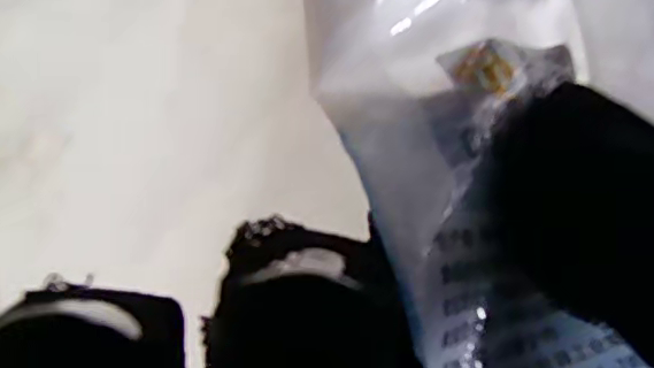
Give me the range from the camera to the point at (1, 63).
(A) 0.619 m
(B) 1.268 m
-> A
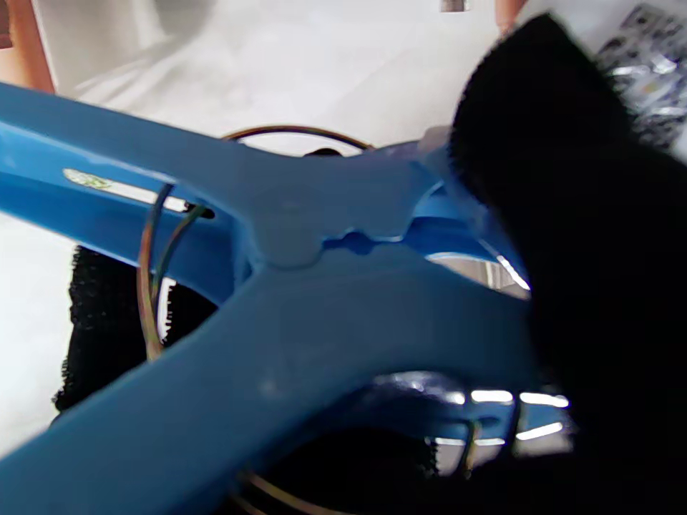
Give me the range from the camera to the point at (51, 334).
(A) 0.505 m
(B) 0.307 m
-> A
